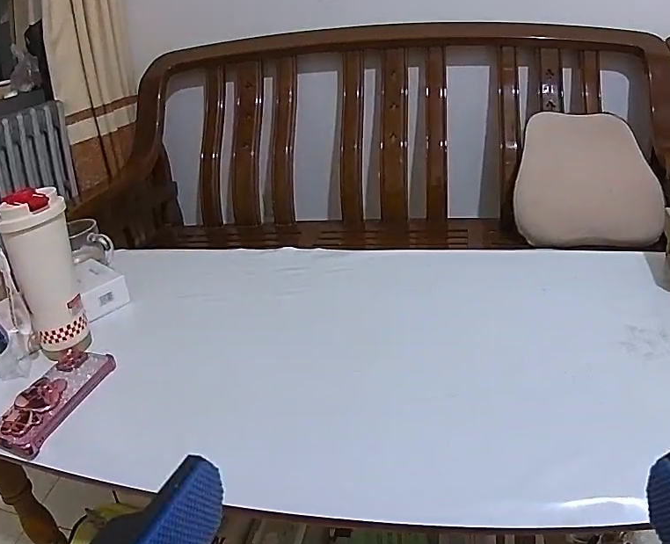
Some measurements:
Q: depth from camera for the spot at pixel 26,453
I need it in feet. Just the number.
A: 1.4
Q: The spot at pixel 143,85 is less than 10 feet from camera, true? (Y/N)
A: Y
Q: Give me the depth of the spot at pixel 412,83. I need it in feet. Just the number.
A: 5.1
